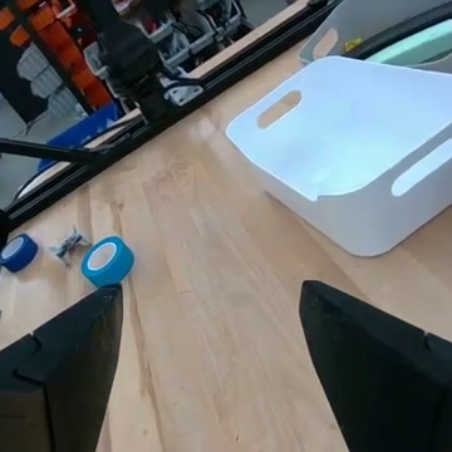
how far is the white bin located at (x=363, y=156) in front of gripper along the direction its pointing
Options: 31 centimeters | 46 centimeters | 104 centimeters | 70 centimeters
31 centimeters

Compute the distance between the fingertips and the blue tape roll located at (x=107, y=265).
Options: 37 centimeters | 26 centimeters
37 centimeters

need to line the fingers up with the white bin located at (x=363, y=156), which way, left or right?
Options: right | left
right

